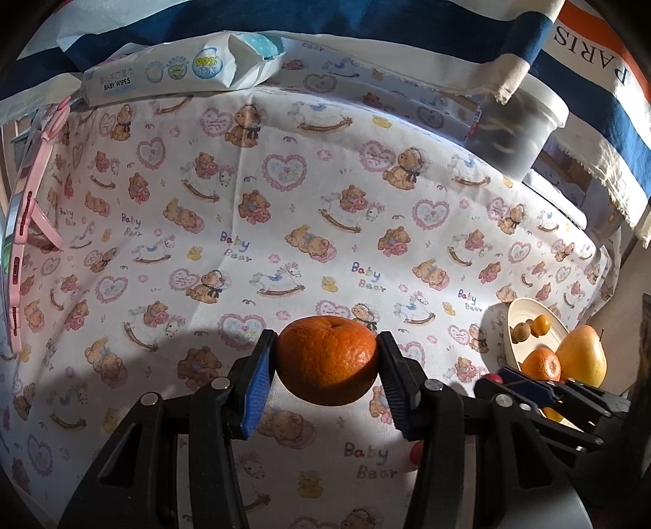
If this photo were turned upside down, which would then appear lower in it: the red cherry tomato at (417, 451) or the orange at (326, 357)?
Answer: the orange
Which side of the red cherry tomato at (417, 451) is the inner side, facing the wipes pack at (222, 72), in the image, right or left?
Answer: left
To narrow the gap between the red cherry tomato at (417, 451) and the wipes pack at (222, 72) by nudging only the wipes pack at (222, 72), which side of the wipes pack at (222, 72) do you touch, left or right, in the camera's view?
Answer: left
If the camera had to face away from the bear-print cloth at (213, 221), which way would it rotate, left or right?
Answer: right
